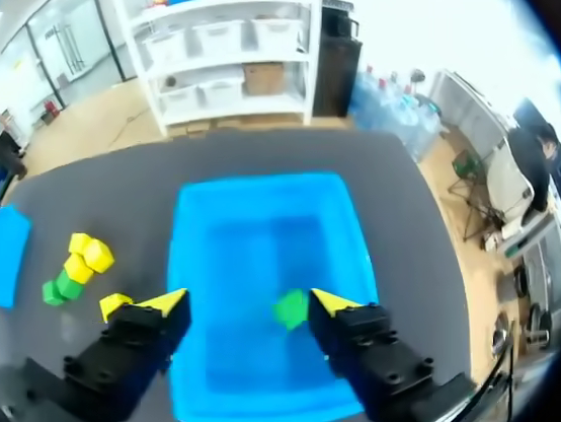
**Question:** In this image, which is closer: the spot at (x=81, y=262) or the spot at (x=88, y=186)?
**Answer:** The spot at (x=81, y=262)

**Question:** Depth estimate for the spot at (x=142, y=214), please. Use millimeters.
**Answer:** ~266 millimetres

**Question:** Say the depth of the spot at (x=414, y=259). Use millimeters.
**Answer:** ~252 millimetres

**Question:** Could you tell me how far apart the spot at (x=177, y=272) and the spot at (x=263, y=121) really are (millimeters)?
**Answer:** ~1533 millimetres

